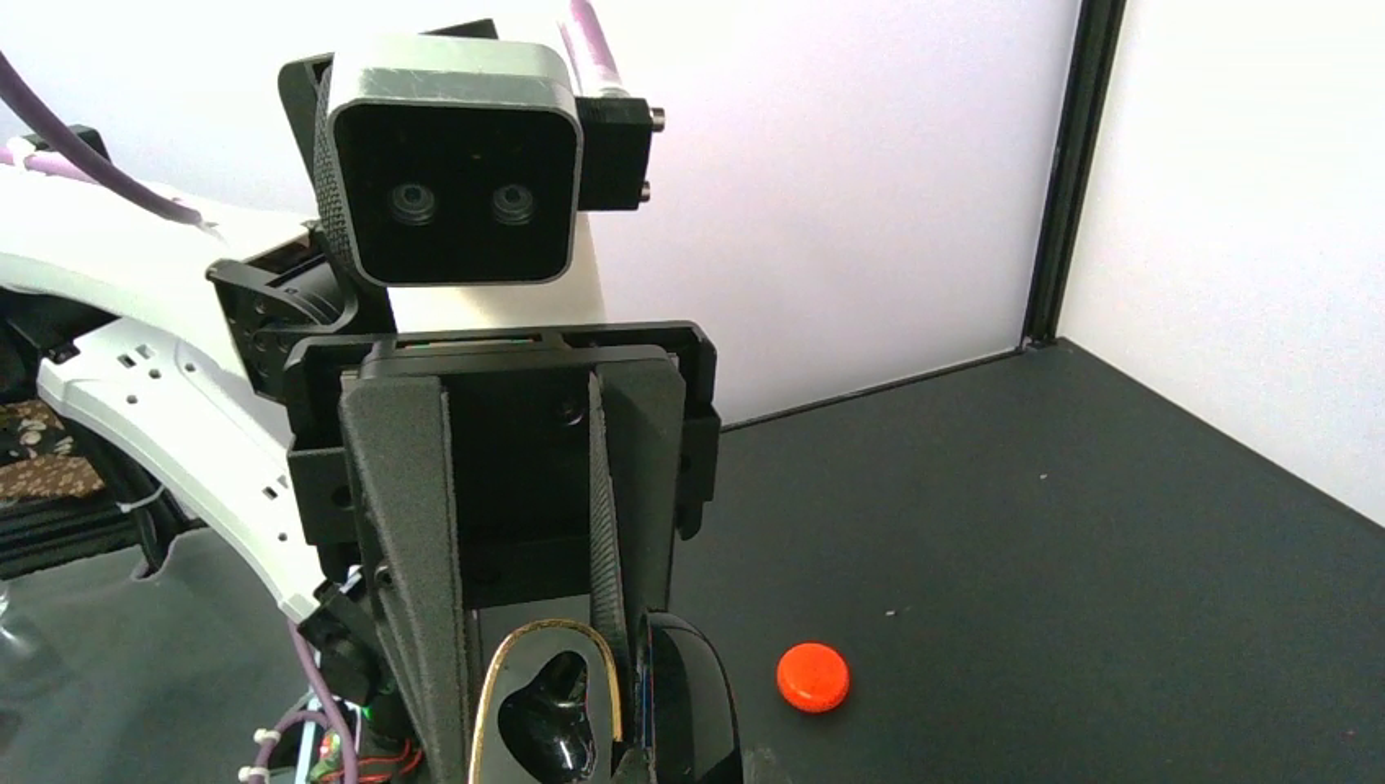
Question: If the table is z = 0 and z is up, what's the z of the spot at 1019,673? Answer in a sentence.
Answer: The spot at 1019,673 is 0.0 centimeters above the table.

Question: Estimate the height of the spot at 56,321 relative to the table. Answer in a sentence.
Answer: The spot at 56,321 is 31.0 centimeters above the table.

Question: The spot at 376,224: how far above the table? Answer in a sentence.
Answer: Relative to the table, the height of the spot at 376,224 is 40.8 centimeters.

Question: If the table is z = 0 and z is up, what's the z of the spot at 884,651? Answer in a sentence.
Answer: The spot at 884,651 is 0.0 centimeters above the table.

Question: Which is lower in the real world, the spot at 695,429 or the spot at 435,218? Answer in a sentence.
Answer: Of the spot at 695,429 and the spot at 435,218, the spot at 695,429 is lower.

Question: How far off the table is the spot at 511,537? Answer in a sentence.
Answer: Measured up from the table, the spot at 511,537 is at 33.2 centimeters.

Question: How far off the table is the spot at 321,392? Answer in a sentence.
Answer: The spot at 321,392 is 36.8 centimeters above the table.

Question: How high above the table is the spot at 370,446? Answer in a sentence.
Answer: The spot at 370,446 is 37.0 centimeters above the table.

